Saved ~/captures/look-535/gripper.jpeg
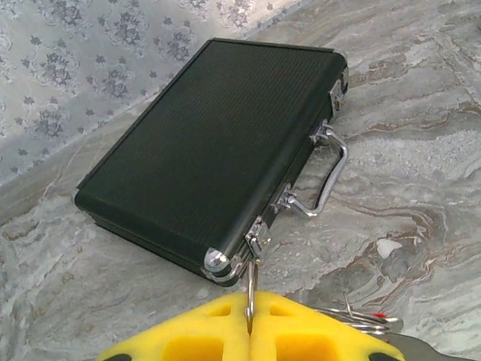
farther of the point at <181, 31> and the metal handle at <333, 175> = the point at <181, 31>
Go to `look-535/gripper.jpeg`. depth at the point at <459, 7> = 0.53m
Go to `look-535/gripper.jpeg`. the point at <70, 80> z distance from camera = 0.55m
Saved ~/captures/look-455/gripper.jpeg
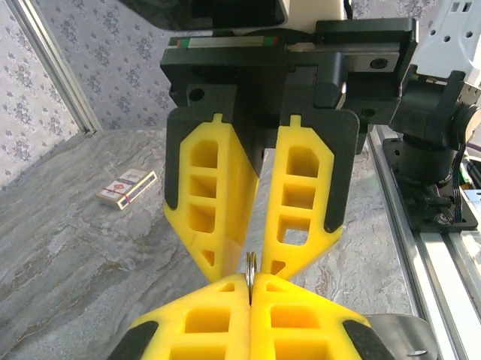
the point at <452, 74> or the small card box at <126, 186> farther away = the small card box at <126, 186>
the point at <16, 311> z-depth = 0.36m
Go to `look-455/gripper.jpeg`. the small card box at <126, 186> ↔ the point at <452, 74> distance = 0.47m
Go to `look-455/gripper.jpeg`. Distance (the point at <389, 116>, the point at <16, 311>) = 0.45m
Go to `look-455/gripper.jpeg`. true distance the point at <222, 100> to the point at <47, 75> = 0.82m
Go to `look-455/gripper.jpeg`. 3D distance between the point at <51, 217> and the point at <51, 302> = 0.19m
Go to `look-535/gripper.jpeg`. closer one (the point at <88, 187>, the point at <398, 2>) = the point at <88, 187>
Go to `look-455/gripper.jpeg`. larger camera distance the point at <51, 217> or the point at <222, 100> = the point at <51, 217>
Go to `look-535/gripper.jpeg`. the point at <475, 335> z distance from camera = 0.29m
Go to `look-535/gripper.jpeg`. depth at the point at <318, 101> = 0.41m
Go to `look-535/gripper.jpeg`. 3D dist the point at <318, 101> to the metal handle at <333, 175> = 0.08m
